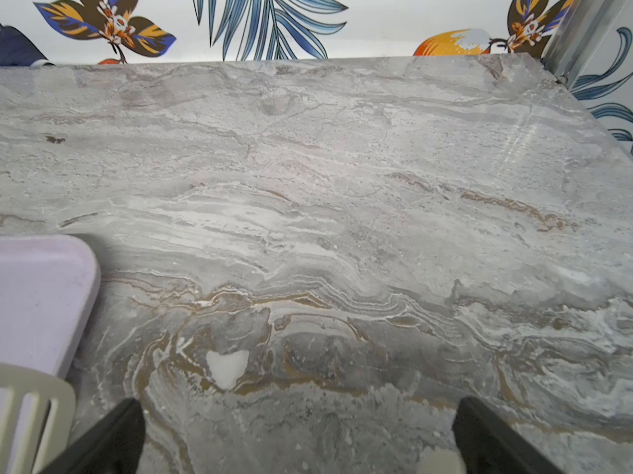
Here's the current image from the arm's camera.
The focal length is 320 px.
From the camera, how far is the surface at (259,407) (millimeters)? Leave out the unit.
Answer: 143
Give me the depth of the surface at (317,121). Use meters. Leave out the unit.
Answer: 0.27
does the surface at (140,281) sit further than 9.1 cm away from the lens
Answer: yes
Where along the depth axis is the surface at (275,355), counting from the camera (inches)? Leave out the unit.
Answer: 6
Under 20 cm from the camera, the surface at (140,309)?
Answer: yes
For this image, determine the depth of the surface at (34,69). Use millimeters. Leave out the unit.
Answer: 328
